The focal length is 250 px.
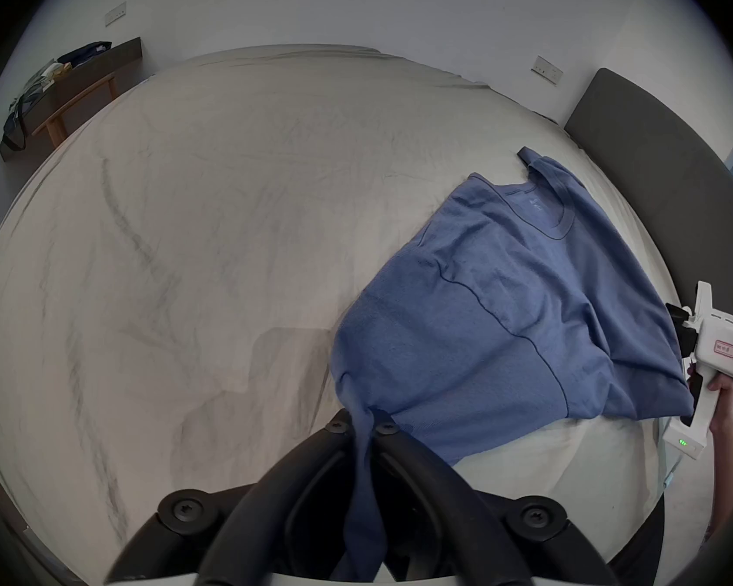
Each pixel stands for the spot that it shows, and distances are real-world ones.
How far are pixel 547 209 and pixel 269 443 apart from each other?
1.278 feet

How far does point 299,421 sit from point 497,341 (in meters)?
0.14

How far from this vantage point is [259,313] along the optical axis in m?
0.14

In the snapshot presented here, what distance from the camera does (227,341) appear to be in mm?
130

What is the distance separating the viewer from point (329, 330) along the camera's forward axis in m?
0.15

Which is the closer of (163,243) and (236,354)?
(236,354)

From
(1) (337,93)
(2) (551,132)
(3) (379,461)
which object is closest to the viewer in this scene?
(3) (379,461)

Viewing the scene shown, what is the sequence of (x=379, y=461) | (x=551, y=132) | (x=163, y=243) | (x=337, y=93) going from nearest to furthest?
1. (x=379, y=461)
2. (x=163, y=243)
3. (x=337, y=93)
4. (x=551, y=132)

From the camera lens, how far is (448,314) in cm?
16.2

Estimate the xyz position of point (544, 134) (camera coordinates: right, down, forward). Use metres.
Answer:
(0.606, -0.547, 0.589)

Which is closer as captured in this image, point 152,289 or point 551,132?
point 152,289

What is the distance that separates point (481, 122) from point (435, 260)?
18.27 inches

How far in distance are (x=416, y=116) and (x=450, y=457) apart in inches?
18.01

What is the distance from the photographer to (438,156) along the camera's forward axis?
278mm

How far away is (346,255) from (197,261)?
0.11 metres

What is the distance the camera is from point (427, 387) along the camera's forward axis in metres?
0.14

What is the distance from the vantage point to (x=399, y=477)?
2.49 inches

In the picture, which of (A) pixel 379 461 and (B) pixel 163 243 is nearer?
(A) pixel 379 461

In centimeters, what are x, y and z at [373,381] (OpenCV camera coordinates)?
(0.4, 4.9, 13.2)

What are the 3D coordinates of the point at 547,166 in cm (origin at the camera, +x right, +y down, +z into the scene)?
(28.1, -20.0, 28.6)

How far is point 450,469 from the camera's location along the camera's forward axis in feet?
0.20

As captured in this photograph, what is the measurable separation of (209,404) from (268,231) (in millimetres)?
126

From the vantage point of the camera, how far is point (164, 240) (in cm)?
15.3
